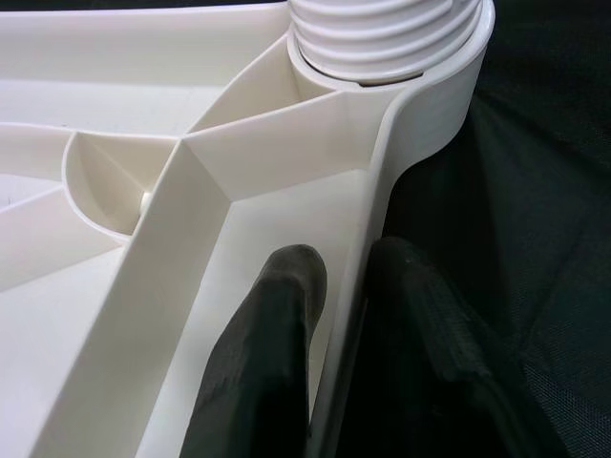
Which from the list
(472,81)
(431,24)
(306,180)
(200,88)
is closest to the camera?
(431,24)

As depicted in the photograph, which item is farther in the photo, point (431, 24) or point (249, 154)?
point (249, 154)

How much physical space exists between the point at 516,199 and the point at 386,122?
4.6 cm

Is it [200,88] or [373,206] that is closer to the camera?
[373,206]

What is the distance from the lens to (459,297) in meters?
0.07

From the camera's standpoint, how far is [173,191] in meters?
0.13

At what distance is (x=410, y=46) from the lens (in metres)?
0.10

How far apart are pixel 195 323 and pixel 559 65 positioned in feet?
0.49

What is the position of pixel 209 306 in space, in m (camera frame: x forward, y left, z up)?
(0.133, 0.035, -0.026)

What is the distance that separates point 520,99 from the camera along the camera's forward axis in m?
0.12

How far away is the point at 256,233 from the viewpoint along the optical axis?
13.9cm

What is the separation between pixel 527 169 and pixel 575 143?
1.6 centimetres

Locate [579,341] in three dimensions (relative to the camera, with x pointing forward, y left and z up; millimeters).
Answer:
(92, -65, -26)

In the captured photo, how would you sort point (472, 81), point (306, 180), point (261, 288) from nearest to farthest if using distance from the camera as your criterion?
point (261, 288) < point (472, 81) < point (306, 180)

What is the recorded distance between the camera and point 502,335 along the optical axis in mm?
97

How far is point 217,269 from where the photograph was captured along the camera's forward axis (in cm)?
13.8

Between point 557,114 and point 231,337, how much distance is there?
0.12m

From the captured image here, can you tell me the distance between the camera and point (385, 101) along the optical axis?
0.355ft

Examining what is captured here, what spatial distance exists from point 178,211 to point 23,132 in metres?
0.09

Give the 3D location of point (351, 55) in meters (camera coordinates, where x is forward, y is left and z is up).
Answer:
(0.103, -0.012, 0.048)

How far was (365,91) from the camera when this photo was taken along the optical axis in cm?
10.6

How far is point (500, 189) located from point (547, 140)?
22 millimetres
